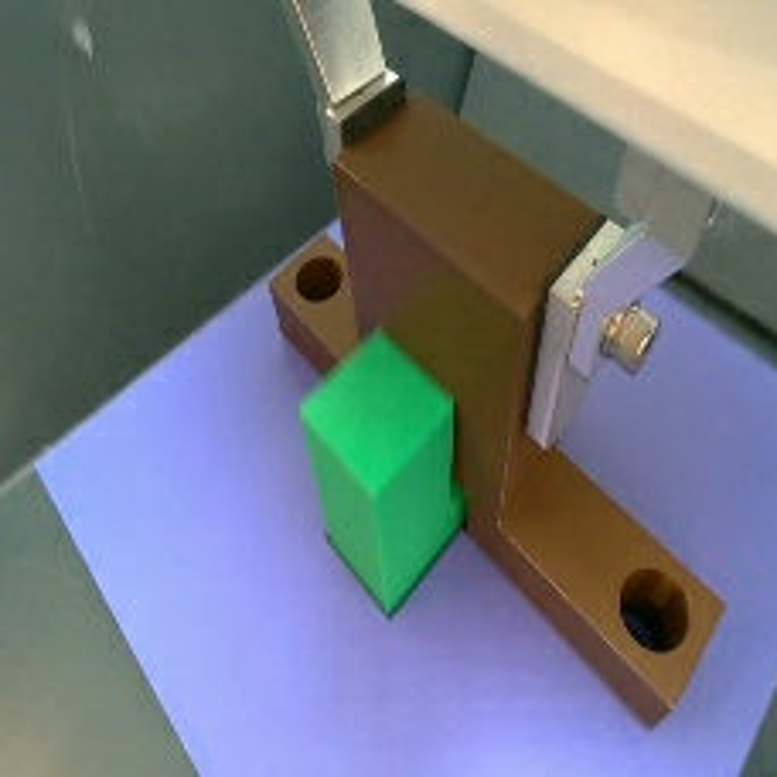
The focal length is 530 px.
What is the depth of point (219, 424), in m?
0.208
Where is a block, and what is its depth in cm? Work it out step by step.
Position in the image: (379, 431)
Endpoints: (320, 487), (450, 458)
Apparent size = √((450 − 320)² + (487 − 458)²) = 133 px
Real size ≈ 3.8 cm
Depth = focal length × real size / apparent size = 530 × 3.8 / 133 = 15.1 cm
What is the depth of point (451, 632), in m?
0.171
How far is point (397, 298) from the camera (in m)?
0.139
